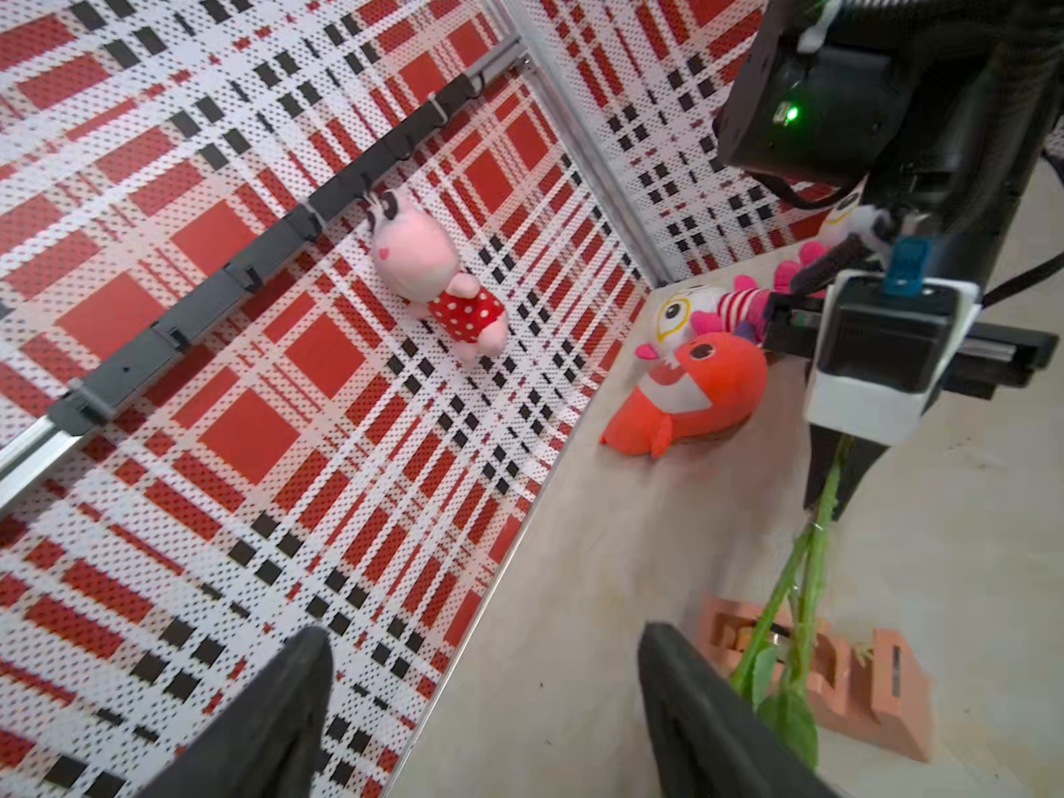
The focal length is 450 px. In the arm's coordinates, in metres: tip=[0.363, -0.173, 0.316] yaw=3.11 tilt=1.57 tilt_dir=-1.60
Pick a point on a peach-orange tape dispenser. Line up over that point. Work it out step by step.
Peach-orange tape dispenser: at (839, 685)
Where the gripper would land: below the picture
Offset right in the picture: about 0.049 m
Offset up in the picture: about 0.105 m
Picture right, in the arm's axes = (cos(yaw), sin(yaw)) = (cos(3.11), sin(3.11)) = (-1.000, 0.032)
Picture up, in the arm's axes = (-sin(yaw), cos(yaw)) = (-0.032, -1.000)
Move = offset right * picture right + offset up * picture up = 0.049 * (-1.000, 0.032) + 0.105 * (-0.032, -1.000) = (-0.052, -0.103) m
New position = tip + move = (0.363, -0.173) + (-0.052, -0.103) = (0.311, -0.276) m
Length of the move = sqrt((-0.052)^2 + (-0.103)^2) = 0.115 m
Lined up to begin with (within 0.02 m)? 0.115 >= 0.02, so no
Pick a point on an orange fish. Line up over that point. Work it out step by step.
Orange fish: at (693, 393)
Where the gripper would land: below the picture
Offset right in the picture: about 0.089 m
Offset up in the picture: about 0.349 m
Picture right, in the arm's axes = (cos(yaw), sin(yaw)) = (cos(3.11), sin(3.11)) = (-1.000, 0.032)
Picture up, in the arm's axes = (-sin(yaw), cos(yaw)) = (-0.032, -1.000)
Move = offset right * picture right + offset up * picture up = 0.089 * (-1.000, 0.032) + 0.349 * (-0.032, -1.000) = (-0.100, -0.346) m
New position = tip + move = (0.363, -0.173) + (-0.100, -0.346) = (0.263, -0.519) m
Length of the move = sqrt((-0.100)^2 + (-0.346)^2) = 0.360 m
Lined up to begin with (within 0.02 m)? 0.360 >= 0.02, so no
